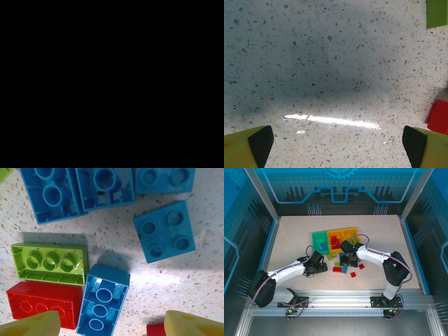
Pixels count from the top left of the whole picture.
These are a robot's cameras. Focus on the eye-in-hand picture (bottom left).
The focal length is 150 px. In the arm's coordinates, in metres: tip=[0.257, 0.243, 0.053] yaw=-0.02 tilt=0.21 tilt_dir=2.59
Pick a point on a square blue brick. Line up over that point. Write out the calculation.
Square blue brick: pixel (163, 231)
Where the gripper would land: (118, 291)
Offset right in the image ≈ 0.029 m
Offset up in the image ≈ 0.050 m
Image right, in the arm's axes = (cos(yaw), sin(yaw)) = (cos(-0.02), sin(-0.02)) = (1.000, -0.020)
Image up, in the arm's axes = (-sin(yaw), cos(yaw)) = (0.020, 1.000)
Move = offset right · image right + offset up · image up = 0.029 · (1.000, -0.020) + 0.050 · (0.020, 1.000) = (0.030, 0.049) m
Target = tip + move = (0.257, 0.243) + (0.030, 0.049) = (0.287, 0.292) m
Length of the move = √(0.030² + 0.049²) = 0.057 m
Lined up to begin with (within 0.02 m)? 0.057 ≥ 0.02, so no
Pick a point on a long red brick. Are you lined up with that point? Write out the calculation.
Long red brick: pixel (40, 303)
Where the gripper would land: (118, 291)
Offset right in the image ≈ -0.070 m
Offset up in the image ≈ -0.015 m
Image right, in the arm's axes = (cos(yaw), sin(yaw)) = (cos(-0.02), sin(-0.02)) = (1.000, -0.020)
Image up, in the arm's axes = (-sin(yaw), cos(yaw)) = (0.020, 1.000)
Move = offset right · image right + offset up · image up = -0.070 · (1.000, -0.020) + (-0.015) · (0.020, 1.000) = (-0.070, -0.014) m
Target = tip + move = (0.257, 0.243) + (-0.070, -0.014) = (0.187, 0.229) m
Length of the move = √((-0.070)² + (-0.014)²) = 0.071 m
Lined up (within 0.02 m)? 0.071 ≥ 0.02, so no
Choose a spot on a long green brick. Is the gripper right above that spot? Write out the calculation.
Long green brick: pixel (49, 262)
Where the gripper would land: (118, 291)
Offset right in the image ≈ -0.060 m
Offset up in the image ≈ 0.020 m
Image right, in the arm's axes = (cos(yaw), sin(yaw)) = (cos(-0.02), sin(-0.02)) = (1.000, -0.020)
Image up, in the arm's axes = (-sin(yaw), cos(yaw)) = (0.020, 1.000)
Move = offset right · image right + offset up · image up = -0.060 · (1.000, -0.020) + 0.020 · (0.020, 1.000) = (-0.060, 0.021) m
Target = tip + move = (0.257, 0.243) + (-0.060, 0.021) = (0.197, 0.264) m
Length of the move = √((-0.060)² + 0.021²) = 0.064 m
Lined up (within 0.02 m)? 0.064 ≥ 0.02, so no
